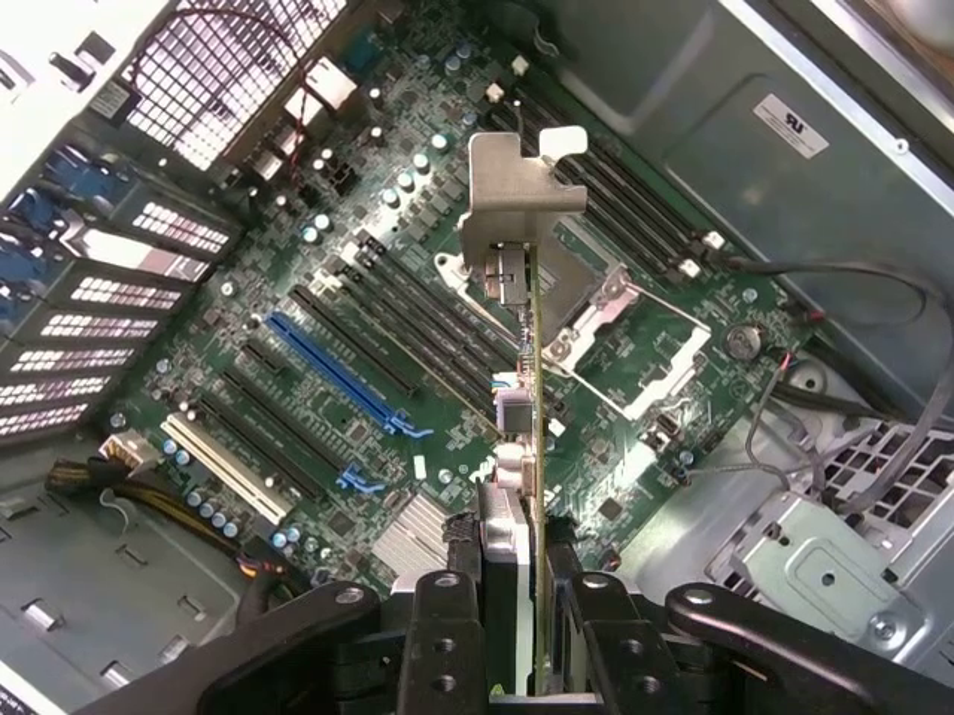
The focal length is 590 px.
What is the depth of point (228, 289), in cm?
33.5
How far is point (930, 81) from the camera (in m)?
0.359
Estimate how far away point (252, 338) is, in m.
0.336
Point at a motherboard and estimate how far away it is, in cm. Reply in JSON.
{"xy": [316, 405], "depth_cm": 33.8}
